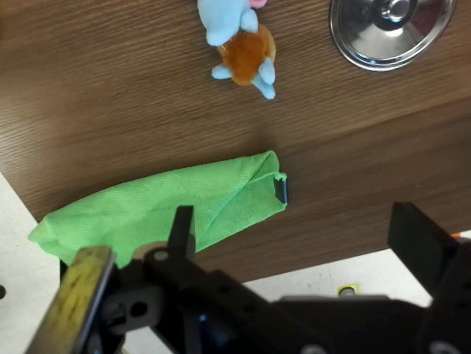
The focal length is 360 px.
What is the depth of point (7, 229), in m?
1.25
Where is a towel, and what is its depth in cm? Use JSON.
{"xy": [149, 201], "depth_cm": 35.6}
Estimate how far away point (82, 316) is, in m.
0.09
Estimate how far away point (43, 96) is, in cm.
31.0
